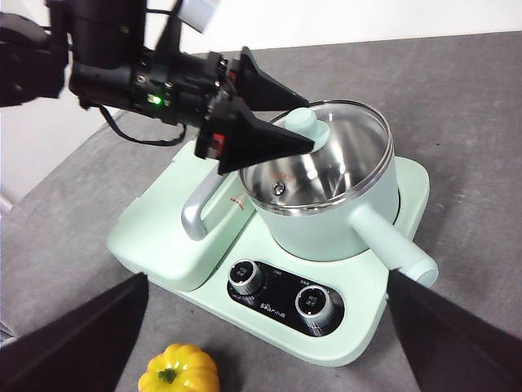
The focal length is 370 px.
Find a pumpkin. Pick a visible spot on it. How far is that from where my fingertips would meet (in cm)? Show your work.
Where the fingertips would meet: pixel (270, 283), depth: about 12.3 cm
Pumpkin: pixel (179, 369), depth: about 36.8 cm
Forward = object depth - fingertip depth = 36.8 - 12.3 = 24.5 cm
Right of the fingertips: about -8.8 cm
Down from the fingertips: about 14.4 cm
Distance = sqrt(forward^2 + right^2 + down^2) = sqrt(24.5^2 + (-8.8)^2 + 14.4^2) = 29.7 cm
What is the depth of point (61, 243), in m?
0.67
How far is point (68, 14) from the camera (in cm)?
26.7
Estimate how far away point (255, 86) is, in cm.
36.9
